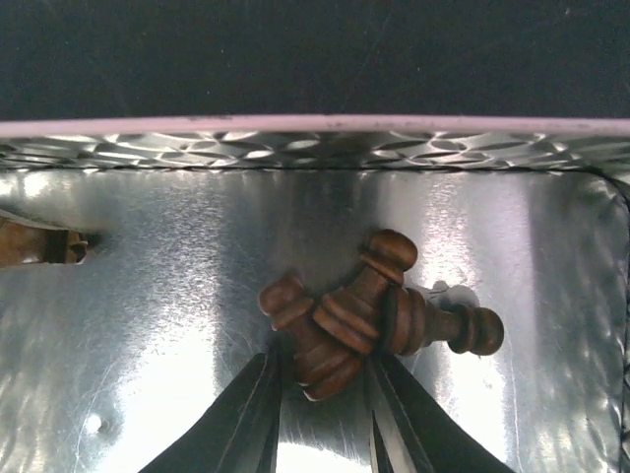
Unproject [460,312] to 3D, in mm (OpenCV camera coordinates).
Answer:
(37, 19, 96)

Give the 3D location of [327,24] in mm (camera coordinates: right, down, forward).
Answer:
(4, -54, 97)

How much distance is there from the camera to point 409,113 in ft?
0.32

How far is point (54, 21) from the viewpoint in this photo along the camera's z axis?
0.10 m

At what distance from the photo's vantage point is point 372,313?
90 millimetres

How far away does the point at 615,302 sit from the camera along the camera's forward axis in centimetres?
9.6

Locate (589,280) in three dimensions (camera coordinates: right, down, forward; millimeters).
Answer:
(70, 11, 96)

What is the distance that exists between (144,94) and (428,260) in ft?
0.28

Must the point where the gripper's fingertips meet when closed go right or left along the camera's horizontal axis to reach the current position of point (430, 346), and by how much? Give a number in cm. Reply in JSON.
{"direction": "right", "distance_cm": 2.8}

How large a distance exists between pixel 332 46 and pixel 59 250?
0.265 feet

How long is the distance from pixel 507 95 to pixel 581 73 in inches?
0.76

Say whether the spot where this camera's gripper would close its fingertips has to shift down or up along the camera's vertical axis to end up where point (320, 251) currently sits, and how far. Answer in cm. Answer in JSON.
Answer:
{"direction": "up", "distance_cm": 3.0}

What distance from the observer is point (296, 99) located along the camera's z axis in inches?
3.86

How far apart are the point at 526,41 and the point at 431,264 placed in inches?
2.41

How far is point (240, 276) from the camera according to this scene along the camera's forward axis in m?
0.10

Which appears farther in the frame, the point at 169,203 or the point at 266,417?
the point at 169,203

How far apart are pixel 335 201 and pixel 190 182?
0.04 metres

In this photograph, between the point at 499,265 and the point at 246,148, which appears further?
the point at 499,265

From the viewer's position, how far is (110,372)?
100 mm

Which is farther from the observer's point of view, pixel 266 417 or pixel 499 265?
pixel 499 265

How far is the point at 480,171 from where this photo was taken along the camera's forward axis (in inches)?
3.74

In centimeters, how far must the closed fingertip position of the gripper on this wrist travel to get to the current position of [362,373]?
1.1

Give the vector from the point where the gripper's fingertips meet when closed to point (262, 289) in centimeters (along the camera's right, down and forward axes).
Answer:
(-1.5, -2.0, 0.3)

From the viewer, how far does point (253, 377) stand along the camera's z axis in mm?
75

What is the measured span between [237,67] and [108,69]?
0.110 ft
